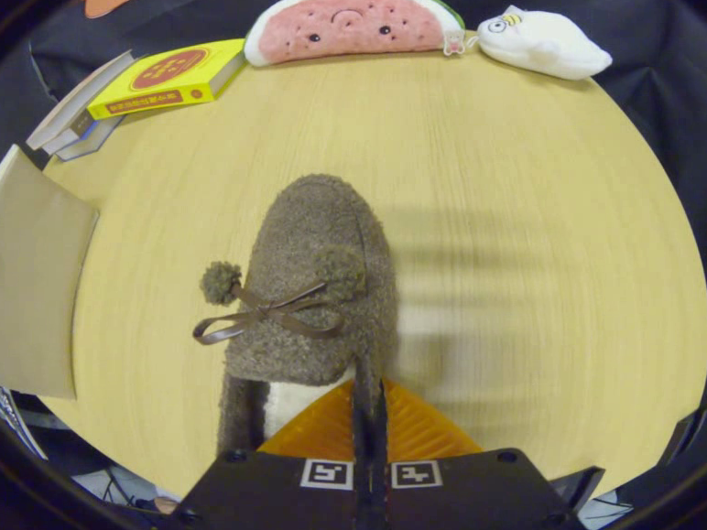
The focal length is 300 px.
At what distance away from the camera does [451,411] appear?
0.150 m

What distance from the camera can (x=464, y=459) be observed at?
0.065 meters

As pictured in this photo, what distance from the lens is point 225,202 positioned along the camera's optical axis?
23.3 centimetres

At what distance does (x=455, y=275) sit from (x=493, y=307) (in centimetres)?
3.5

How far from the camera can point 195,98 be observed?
11.77 inches

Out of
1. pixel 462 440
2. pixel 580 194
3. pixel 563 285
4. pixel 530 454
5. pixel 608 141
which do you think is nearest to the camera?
pixel 462 440

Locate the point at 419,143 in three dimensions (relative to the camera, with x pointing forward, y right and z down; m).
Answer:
(0.238, 0.058, -0.125)

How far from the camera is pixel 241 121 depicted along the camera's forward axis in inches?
11.18

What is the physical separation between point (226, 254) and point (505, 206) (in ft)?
0.719

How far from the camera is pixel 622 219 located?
0.609ft

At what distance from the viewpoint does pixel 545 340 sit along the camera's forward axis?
159 mm

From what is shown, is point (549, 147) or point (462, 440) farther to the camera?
point (549, 147)

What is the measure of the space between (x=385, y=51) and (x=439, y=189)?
0.288 meters

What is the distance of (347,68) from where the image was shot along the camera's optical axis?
31.0 cm

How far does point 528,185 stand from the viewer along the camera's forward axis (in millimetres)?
209

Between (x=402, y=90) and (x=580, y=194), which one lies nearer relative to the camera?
(x=580, y=194)

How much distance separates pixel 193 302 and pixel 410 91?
32.4 centimetres

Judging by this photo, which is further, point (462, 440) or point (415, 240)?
point (415, 240)

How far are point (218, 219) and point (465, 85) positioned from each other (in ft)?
1.067

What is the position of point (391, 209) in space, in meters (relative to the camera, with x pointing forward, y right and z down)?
(0.212, 0.027, -0.047)

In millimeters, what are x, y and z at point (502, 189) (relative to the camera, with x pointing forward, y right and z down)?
(210, 119, -69)

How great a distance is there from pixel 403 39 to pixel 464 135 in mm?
203

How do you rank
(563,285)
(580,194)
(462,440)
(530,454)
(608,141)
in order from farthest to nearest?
(608,141), (580,194), (563,285), (530,454), (462,440)
